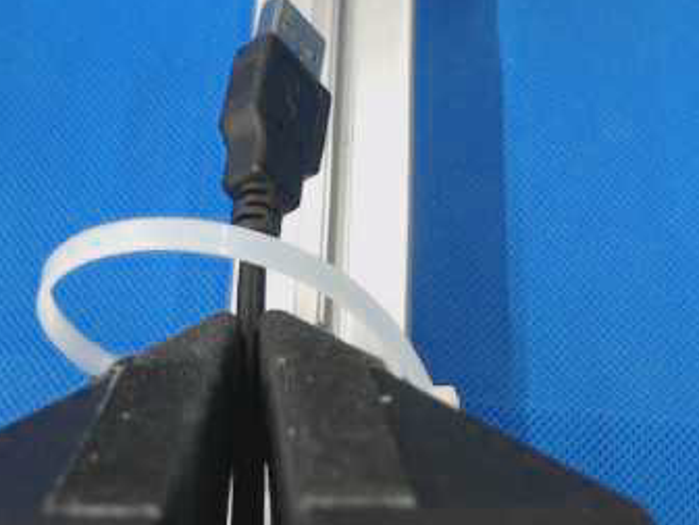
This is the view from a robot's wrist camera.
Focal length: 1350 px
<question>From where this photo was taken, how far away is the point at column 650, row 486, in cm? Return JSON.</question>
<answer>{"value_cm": 23.7}</answer>
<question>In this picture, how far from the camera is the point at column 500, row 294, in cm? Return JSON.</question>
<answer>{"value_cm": 25.4}</answer>
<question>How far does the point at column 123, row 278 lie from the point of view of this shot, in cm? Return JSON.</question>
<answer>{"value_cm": 24.7}</answer>
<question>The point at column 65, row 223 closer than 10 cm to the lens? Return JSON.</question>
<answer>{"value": false}</answer>
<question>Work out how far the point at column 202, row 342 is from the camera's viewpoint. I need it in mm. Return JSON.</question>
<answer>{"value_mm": 138}</answer>
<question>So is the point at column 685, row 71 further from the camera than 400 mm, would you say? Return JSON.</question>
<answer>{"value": false}</answer>
